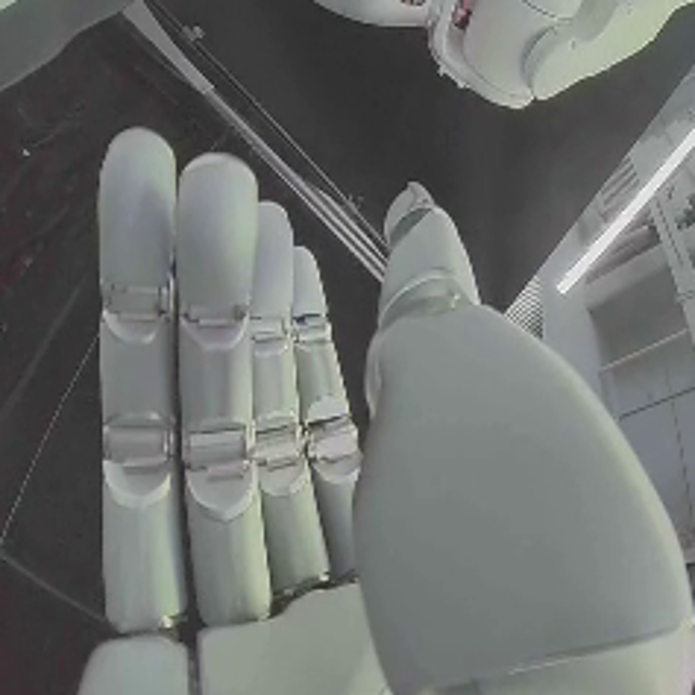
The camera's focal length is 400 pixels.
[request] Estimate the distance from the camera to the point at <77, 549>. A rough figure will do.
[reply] 23 inches.
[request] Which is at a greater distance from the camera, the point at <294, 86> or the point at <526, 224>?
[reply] The point at <526, 224>.
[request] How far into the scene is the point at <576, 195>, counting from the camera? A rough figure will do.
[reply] 40 inches.
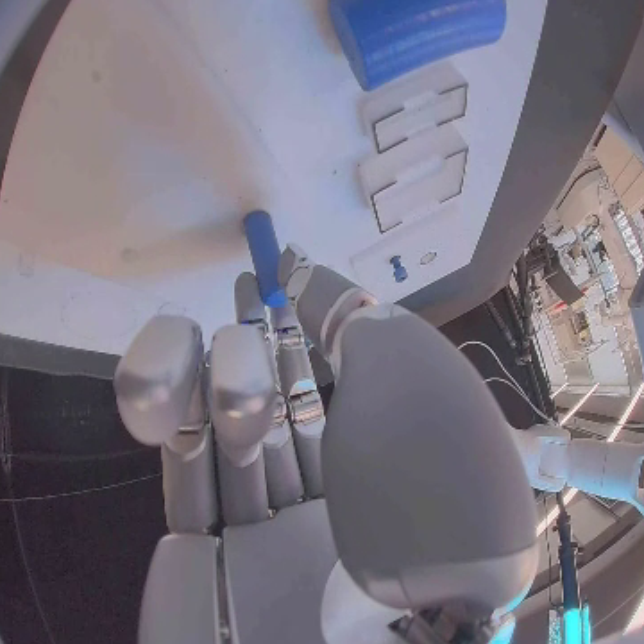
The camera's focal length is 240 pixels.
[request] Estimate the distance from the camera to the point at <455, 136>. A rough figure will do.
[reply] 5 inches.
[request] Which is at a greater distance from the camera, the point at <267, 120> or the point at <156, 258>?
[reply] The point at <156, 258>.
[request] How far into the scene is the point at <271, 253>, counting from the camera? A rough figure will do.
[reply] 5 inches.
